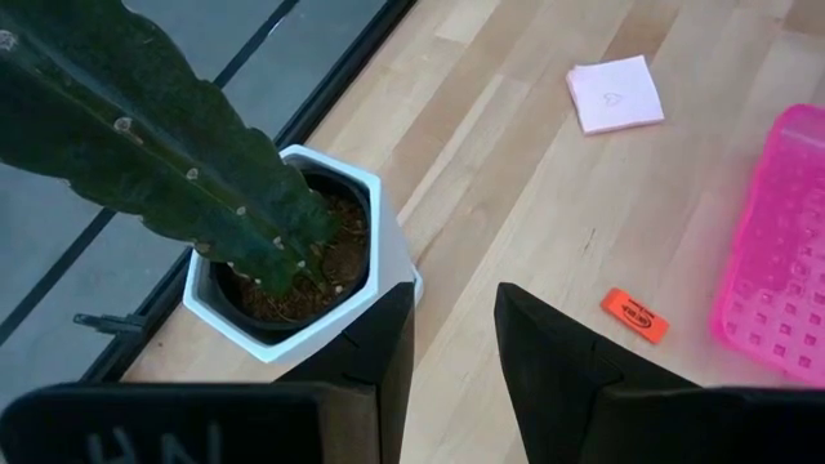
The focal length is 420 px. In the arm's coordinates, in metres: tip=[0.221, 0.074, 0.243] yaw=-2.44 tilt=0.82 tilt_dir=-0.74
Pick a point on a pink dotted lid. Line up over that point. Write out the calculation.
Pink dotted lid: at (768, 311)
Spot straight below the gripper: (474, 400)
Error right in the picture ≈ 0.229 m
Error up in the picture ≈ 0.058 m
Picture right, in the arm's axes = (cos(yaw), sin(yaw)) = (cos(-2.44), sin(-2.44)) = (-0.764, -0.645)
Picture up, in the arm's axes = (-sin(yaw), cos(yaw)) = (0.645, -0.764)
Move = error right · picture right + error up · picture up = 0.229 · (-0.764, -0.645) + 0.058 · (0.645, -0.764) = (-0.138, -0.192) m
Target = tip + move = (0.221, 0.074) + (-0.138, -0.192) = (0.083, -0.118) m
Length of the move = √((-0.138)² + (-0.192)²) = 0.236 m
Lined up before moving (within 0.02 m)? 0.236 ≥ 0.02, so no
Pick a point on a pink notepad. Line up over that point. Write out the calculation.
Pink notepad: at (611, 85)
Spot straight below the gripper: (474, 400)
Error right in the picture ≈ 0.157 m
Error up in the picture ≈ 0.293 m
Picture right, in the arm's axes = (cos(yaw), sin(yaw)) = (cos(-2.44), sin(-2.44)) = (-0.764, -0.645)
Picture up, in the arm's axes = (-sin(yaw), cos(yaw)) = (0.645, -0.764)
Move = error right · picture right + error up · picture up = 0.157 · (-0.764, -0.645) + 0.293 · (0.645, -0.764) = (0.069, -0.325) m
Target = tip + move = (0.221, 0.074) + (0.069, -0.325) = (0.290, -0.251) m
Length of the move = √(0.069² + (-0.325)²) = 0.332 m
Lined up before moving (within 0.02 m)? 0.332 ≥ 0.02, so no
